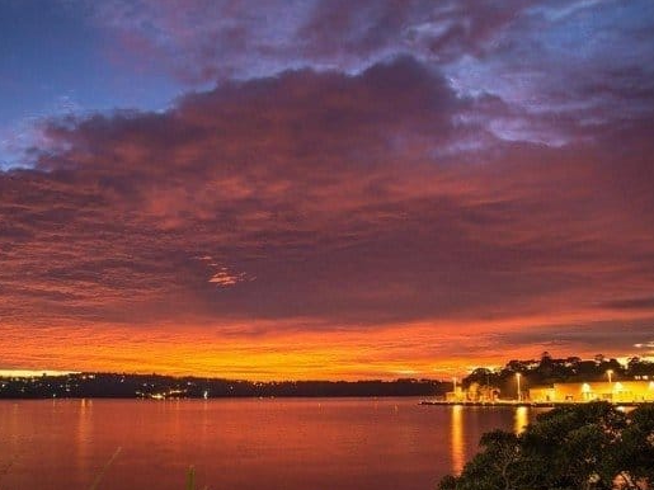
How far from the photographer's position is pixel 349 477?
7274 cm

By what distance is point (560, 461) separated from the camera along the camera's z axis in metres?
16.9

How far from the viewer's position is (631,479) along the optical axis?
1699 cm

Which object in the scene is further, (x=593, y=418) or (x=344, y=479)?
(x=344, y=479)

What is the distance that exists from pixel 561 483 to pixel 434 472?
61.4m

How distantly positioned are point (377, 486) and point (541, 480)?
5275 cm

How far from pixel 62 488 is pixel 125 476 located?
8.51 meters

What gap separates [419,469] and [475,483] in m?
64.7

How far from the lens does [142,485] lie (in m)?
63.8

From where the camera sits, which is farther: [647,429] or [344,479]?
[344,479]

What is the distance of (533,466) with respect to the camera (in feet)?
56.0

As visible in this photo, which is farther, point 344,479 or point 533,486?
point 344,479

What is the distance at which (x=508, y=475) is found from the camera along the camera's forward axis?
17.1m

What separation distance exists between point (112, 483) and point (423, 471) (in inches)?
1253

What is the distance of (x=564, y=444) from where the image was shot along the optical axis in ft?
55.7

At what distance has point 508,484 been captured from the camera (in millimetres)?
16954

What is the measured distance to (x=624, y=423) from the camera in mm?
17037

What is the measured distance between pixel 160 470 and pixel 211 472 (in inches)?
211

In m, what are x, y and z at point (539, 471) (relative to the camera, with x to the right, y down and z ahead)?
(4.78, 5.16, 16.98)

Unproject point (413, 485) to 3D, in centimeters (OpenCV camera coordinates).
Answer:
(780, 2207, 6735)

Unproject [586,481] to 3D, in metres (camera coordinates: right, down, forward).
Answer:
(5.58, 5.15, 16.33)
